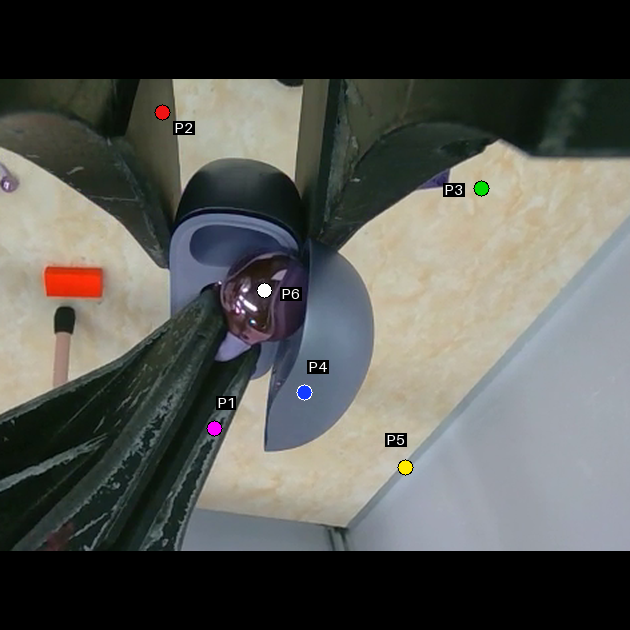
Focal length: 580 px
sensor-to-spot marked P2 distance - 113 millimeters
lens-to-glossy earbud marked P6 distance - 108 millimeters
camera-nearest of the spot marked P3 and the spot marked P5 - the spot marked P3
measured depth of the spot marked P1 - 111 millimeters
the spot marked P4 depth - 114 millimeters
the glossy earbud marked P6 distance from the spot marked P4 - 22 millimeters
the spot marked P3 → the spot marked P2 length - 476 millimeters
